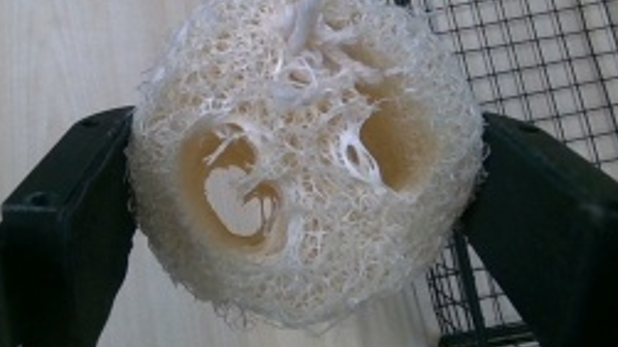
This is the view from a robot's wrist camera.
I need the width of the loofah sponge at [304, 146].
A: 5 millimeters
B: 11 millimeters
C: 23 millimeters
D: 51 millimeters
D
